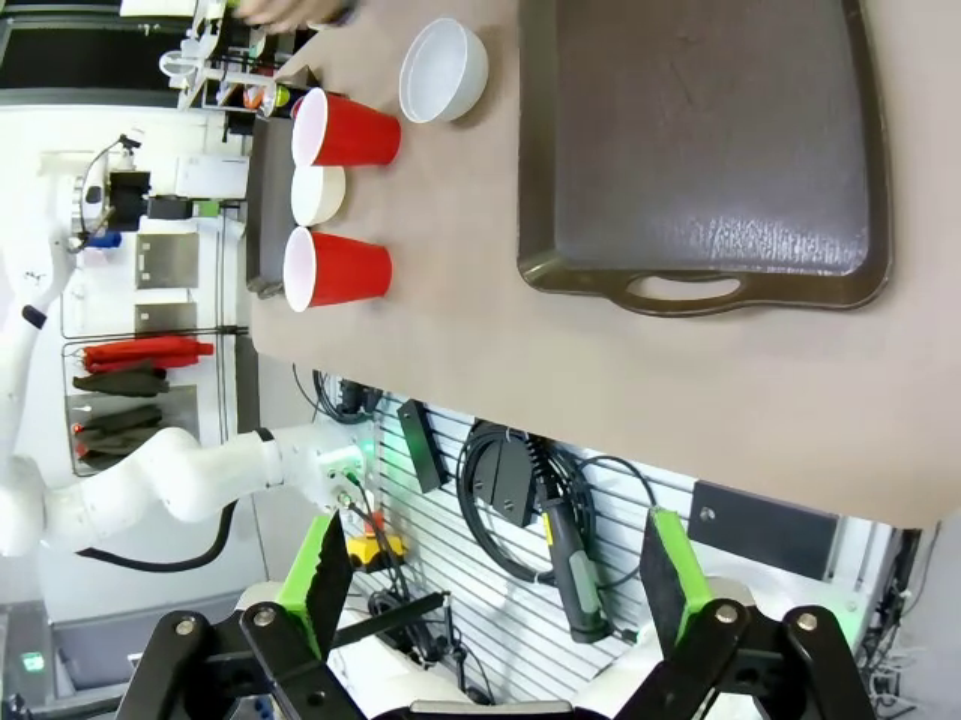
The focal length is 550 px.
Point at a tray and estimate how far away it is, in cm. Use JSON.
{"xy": [701, 135], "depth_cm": 32.6}
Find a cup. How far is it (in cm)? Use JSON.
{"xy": [328, 269], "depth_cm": 56.7}
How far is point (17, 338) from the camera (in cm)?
56.4
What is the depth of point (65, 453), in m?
3.219
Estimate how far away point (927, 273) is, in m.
0.228
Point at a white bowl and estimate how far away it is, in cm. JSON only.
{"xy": [445, 68], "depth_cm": 52.1}
